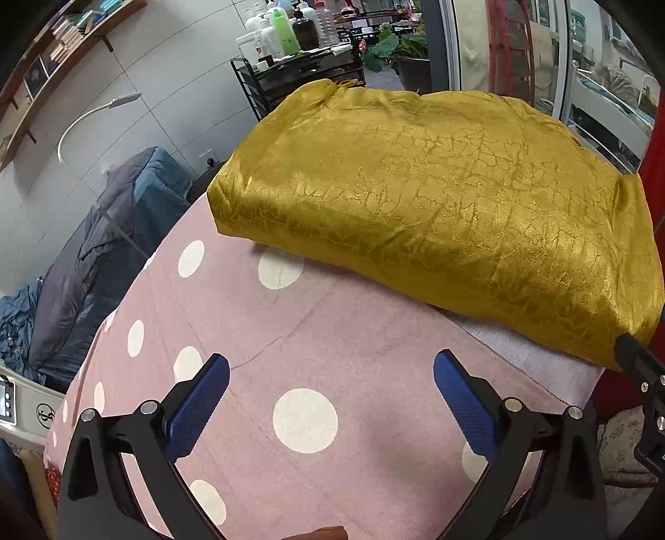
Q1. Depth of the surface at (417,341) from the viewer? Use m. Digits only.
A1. 0.189

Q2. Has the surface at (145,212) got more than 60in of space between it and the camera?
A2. No.

